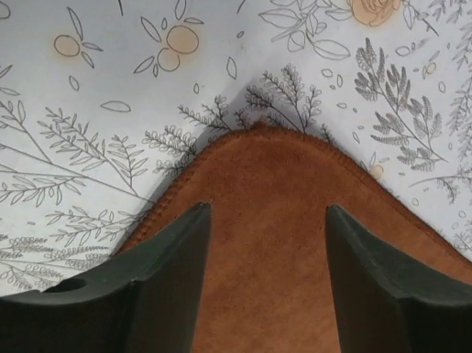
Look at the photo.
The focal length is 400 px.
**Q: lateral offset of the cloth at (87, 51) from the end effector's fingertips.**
68 mm left

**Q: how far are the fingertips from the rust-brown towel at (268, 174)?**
61 mm

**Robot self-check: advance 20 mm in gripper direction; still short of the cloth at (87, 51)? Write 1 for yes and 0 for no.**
1

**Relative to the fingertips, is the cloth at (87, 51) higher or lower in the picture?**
higher

